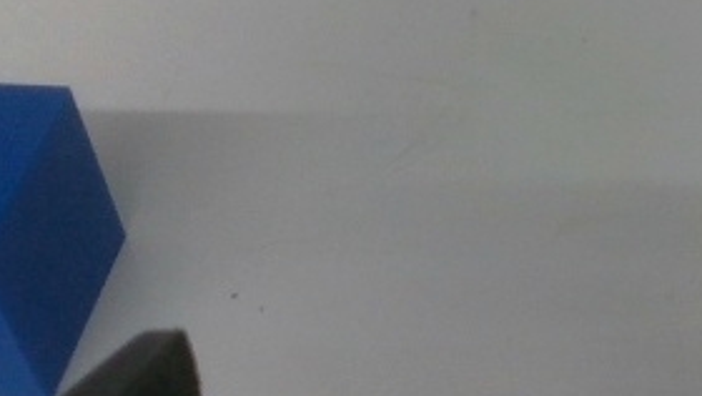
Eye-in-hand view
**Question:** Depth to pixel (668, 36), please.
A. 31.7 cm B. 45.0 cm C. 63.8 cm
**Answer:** A

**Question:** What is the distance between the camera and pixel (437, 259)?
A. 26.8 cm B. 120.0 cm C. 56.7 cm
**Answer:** A

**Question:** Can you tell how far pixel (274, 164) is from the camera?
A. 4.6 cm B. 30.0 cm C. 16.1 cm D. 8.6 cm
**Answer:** B

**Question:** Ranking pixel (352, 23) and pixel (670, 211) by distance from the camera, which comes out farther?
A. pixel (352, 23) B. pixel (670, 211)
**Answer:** A

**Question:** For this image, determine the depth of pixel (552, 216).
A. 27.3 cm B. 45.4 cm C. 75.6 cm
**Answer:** A

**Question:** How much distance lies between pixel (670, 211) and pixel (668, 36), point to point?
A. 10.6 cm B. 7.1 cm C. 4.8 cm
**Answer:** B

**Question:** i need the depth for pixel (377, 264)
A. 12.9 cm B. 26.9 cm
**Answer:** B

